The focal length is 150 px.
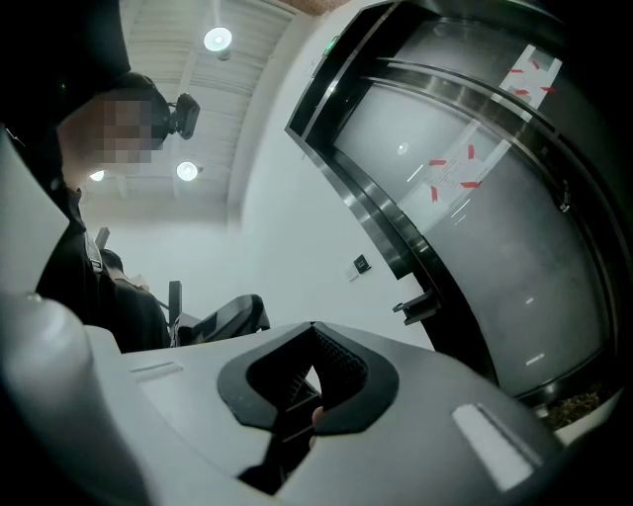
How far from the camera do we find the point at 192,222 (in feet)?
11.74

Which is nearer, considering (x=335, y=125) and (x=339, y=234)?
(x=339, y=234)

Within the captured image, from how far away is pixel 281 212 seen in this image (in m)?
1.83

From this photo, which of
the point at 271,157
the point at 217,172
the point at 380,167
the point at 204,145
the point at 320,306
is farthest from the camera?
the point at 217,172

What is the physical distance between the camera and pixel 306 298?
1.36 meters

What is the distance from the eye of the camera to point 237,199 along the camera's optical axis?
4.48 metres

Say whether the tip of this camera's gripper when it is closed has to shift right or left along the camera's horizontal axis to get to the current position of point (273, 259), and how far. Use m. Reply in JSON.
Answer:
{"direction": "left", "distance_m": 0.585}

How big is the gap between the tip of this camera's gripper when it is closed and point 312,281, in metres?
1.20

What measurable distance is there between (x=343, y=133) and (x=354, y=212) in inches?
36.78

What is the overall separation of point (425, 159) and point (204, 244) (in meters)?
4.60

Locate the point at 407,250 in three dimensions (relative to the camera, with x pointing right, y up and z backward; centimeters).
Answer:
(51.3, 0.1, -76.3)

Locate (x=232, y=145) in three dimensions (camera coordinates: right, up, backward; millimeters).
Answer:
(-2466, 3102, -3533)

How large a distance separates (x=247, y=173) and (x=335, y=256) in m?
4.13

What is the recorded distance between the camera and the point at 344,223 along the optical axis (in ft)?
3.24

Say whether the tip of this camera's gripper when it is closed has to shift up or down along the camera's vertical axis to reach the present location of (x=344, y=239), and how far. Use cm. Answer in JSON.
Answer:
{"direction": "up", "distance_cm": 12.8}

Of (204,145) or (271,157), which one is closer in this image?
(271,157)

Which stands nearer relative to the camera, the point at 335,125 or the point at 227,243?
the point at 335,125

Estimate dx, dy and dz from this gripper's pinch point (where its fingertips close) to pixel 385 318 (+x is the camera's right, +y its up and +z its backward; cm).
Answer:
(38.4, -32.1, -63.1)

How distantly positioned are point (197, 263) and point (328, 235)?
3.62 metres

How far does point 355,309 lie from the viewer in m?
0.91

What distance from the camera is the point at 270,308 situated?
2.18m

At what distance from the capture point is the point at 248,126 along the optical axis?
3.09 m

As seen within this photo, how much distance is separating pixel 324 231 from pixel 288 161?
123.5cm

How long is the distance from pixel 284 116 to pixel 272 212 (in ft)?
5.70

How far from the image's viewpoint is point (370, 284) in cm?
82.5

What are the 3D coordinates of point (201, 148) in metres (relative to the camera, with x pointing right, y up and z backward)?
(-3.419, 3.032, -3.256)

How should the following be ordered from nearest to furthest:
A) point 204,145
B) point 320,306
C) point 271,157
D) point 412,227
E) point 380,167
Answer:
point 412,227, point 380,167, point 320,306, point 271,157, point 204,145
